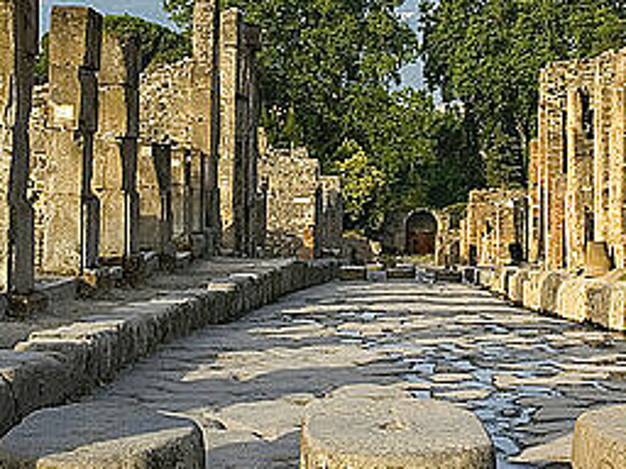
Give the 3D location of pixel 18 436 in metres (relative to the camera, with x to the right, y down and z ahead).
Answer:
(-1.10, 0.75, 5.34)

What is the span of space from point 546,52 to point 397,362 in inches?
1776

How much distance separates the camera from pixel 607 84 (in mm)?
26492

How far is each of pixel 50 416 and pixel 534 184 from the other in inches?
1308

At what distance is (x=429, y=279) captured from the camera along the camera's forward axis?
38.2 m

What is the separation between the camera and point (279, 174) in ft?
126

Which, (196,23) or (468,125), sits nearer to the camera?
(196,23)

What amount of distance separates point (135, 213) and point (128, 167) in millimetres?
610

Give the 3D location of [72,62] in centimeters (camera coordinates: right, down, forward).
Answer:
(-263, -188, 1542)

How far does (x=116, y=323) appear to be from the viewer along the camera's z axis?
1056cm

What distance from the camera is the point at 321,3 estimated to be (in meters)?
55.4

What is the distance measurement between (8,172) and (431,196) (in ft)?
147

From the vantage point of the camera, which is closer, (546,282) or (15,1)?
(15,1)

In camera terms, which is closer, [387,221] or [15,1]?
[15,1]

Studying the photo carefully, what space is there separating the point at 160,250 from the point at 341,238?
85.1ft

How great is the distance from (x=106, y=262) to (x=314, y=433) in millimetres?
11885

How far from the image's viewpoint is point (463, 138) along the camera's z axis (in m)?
58.0

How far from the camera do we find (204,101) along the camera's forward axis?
90.3 feet

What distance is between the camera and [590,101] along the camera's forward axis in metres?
30.6

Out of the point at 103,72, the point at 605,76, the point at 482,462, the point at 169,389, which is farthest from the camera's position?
the point at 605,76

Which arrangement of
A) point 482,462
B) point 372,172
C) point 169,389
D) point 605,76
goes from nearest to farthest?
point 482,462 < point 169,389 < point 605,76 < point 372,172

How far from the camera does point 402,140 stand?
53454 mm

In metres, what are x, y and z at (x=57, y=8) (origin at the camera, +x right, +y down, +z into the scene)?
(-2.87, -2.54, 15.83)
